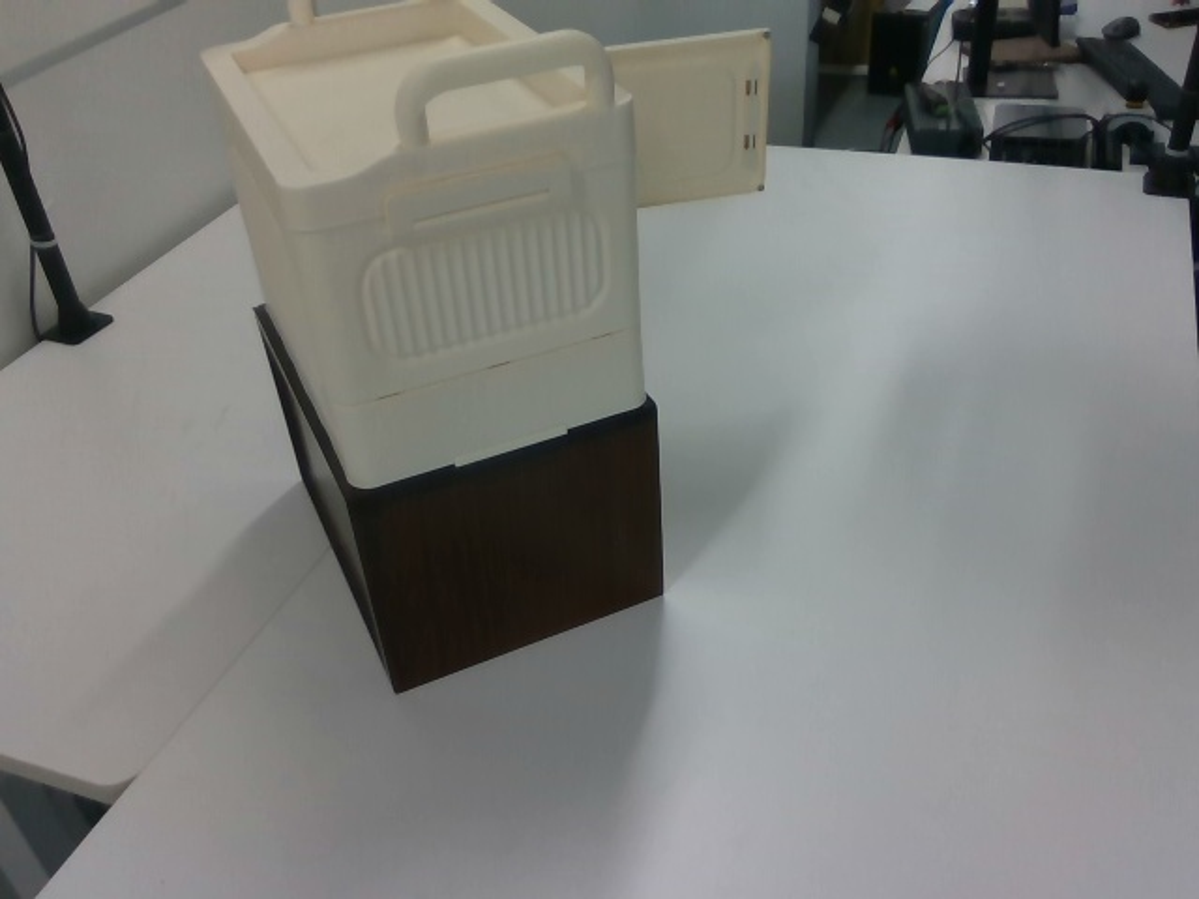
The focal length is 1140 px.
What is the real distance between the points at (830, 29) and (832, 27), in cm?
0.2
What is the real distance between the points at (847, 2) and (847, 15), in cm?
12.6
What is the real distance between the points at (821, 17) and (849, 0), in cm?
4.5
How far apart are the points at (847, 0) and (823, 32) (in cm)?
4.7
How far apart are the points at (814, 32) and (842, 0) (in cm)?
5.3
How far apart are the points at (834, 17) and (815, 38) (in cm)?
3.0
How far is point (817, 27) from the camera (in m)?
1.11
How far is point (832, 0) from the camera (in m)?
1.08
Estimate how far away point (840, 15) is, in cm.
110.5
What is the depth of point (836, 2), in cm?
107.6
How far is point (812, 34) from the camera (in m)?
1.12
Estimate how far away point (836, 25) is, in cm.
111.1
